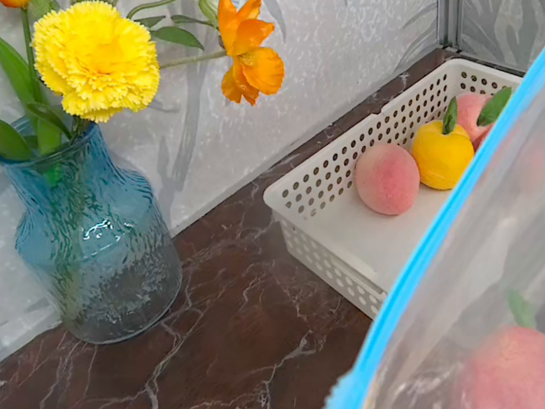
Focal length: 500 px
- nearer the camera, the spot at pixel <297, 117> or the spot at pixel <103, 42>: The spot at pixel <103, 42>.
- closest to lens, the spot at pixel <479, 120> or the spot at pixel <175, 387>: The spot at pixel <175, 387>.
- additional distance the spot at pixel <197, 88> beyond the spot at pixel <206, 350>: 115 millimeters.
- the spot at pixel <133, 391> z-depth: 479 millimeters.
